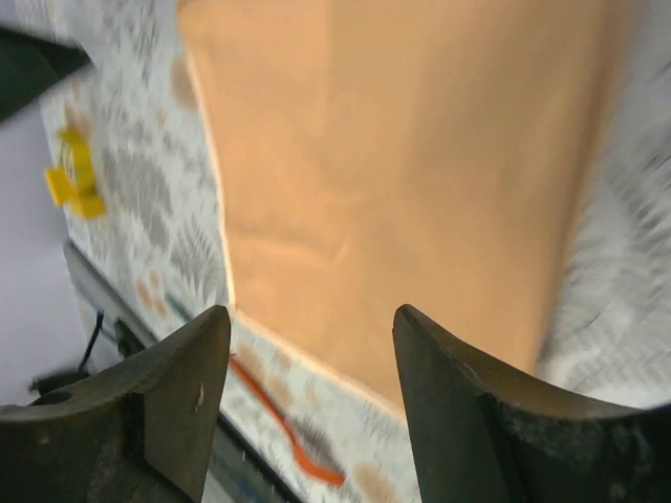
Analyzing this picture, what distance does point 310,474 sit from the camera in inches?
14.29

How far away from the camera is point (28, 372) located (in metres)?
0.819

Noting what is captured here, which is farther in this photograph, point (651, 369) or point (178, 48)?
point (178, 48)

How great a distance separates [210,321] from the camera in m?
0.123

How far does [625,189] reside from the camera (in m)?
0.158

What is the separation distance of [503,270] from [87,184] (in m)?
0.505

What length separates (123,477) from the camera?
0.216ft

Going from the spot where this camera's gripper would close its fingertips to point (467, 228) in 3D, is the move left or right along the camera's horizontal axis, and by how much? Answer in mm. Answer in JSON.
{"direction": "right", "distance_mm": 66}

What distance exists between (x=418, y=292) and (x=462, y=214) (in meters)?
0.053

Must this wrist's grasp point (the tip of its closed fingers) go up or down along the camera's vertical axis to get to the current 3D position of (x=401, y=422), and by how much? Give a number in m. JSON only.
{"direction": "down", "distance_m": 0.087}

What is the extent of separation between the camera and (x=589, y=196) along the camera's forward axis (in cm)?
16.7

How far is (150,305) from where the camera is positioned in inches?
21.34

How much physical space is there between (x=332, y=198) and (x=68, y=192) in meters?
0.452

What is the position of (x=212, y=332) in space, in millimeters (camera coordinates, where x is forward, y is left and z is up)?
(121, 33, -22)

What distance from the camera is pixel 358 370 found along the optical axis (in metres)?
0.294

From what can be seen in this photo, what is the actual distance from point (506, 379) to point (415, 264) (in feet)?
0.489

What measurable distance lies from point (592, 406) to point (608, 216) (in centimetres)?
12.0

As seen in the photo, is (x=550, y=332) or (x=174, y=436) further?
(x=550, y=332)

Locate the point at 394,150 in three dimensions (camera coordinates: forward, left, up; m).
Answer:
(0.215, -0.028, 0.048)

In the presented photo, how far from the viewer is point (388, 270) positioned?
24.6 cm

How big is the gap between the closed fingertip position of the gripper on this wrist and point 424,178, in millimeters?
94

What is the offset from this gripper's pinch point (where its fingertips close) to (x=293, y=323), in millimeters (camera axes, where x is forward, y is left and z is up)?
(179, 23, -32)

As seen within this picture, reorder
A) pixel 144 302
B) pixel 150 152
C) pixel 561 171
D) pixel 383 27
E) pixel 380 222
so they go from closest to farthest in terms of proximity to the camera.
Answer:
pixel 561 171 → pixel 383 27 → pixel 380 222 → pixel 150 152 → pixel 144 302

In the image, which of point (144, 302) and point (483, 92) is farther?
point (144, 302)

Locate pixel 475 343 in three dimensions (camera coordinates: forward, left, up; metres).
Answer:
(0.221, -0.067, -0.044)

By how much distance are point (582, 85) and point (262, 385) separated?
1.098 feet

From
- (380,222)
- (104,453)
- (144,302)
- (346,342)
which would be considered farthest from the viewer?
(144,302)
